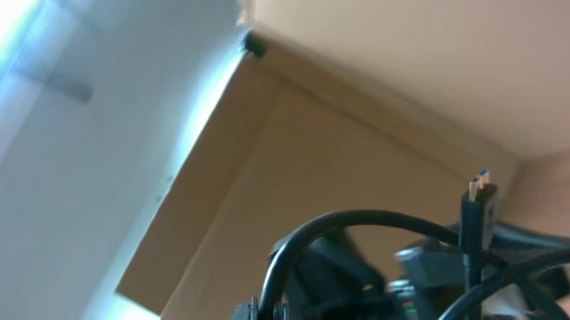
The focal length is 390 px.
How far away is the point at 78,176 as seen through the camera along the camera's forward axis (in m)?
2.285

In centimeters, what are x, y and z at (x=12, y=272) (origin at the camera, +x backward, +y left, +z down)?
(-223.8, 166.8, 68.6)

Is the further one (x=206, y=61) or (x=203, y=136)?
(x=206, y=61)

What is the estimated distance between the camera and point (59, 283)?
2.227 meters

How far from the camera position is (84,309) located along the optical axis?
2.207 meters

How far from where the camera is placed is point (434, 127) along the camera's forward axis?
3.215 feet

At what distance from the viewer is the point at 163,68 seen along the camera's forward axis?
2.327 metres

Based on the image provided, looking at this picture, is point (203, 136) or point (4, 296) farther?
point (4, 296)

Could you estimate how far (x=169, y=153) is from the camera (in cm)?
228.7

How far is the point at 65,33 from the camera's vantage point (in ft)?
7.546

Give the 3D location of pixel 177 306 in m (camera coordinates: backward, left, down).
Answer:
(-0.966, 0.278, 0.380)

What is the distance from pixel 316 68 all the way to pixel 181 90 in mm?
1496

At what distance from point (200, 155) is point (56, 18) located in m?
1.909

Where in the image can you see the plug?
(480, 190)

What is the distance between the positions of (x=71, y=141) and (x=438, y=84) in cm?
218.9

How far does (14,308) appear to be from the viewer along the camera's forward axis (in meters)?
2.218

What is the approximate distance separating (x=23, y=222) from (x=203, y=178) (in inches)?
75.11

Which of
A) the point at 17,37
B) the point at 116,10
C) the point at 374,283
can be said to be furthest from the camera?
the point at 116,10
